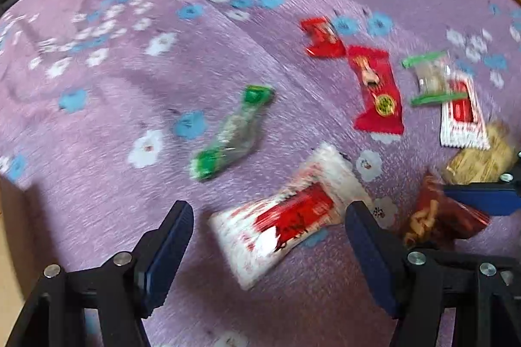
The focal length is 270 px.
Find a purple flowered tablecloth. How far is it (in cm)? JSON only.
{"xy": [229, 18], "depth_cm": 20.5}
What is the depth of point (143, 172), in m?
0.143
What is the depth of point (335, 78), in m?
0.178
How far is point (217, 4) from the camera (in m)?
0.214
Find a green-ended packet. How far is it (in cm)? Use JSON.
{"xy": [231, 134], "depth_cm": 13.9}
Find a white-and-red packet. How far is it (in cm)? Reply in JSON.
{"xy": [289, 224], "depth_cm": 12.1}
